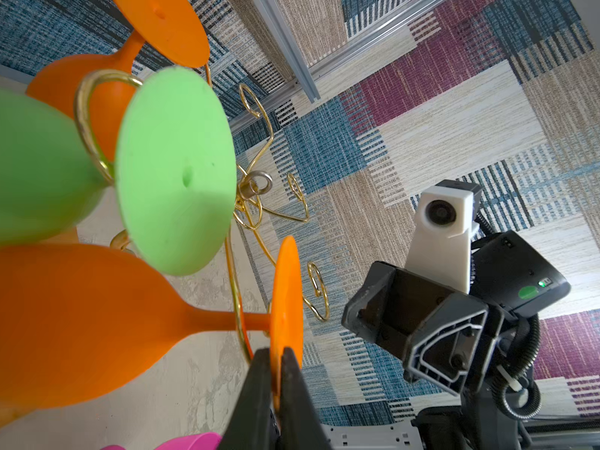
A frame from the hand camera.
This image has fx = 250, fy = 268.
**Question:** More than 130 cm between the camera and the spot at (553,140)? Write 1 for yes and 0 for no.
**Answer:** 0

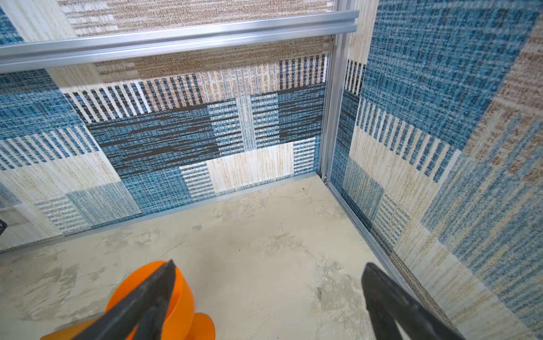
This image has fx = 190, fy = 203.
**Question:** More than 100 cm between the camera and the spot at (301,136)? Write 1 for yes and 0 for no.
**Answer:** 0

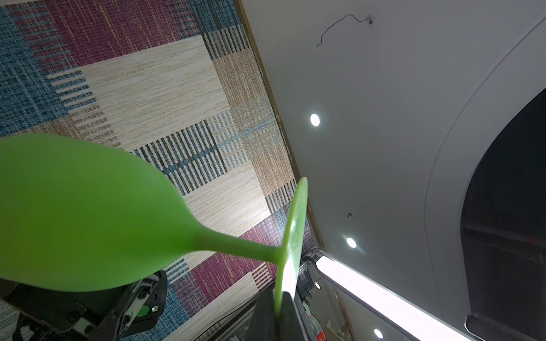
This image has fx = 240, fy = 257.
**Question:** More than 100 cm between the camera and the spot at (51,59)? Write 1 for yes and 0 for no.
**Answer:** 0

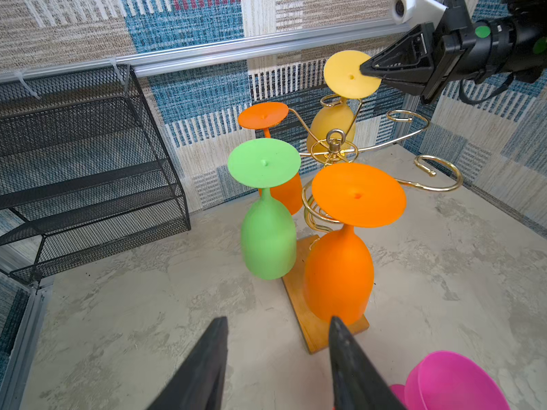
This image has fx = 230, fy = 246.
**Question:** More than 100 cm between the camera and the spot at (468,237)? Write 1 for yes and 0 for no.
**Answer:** 0

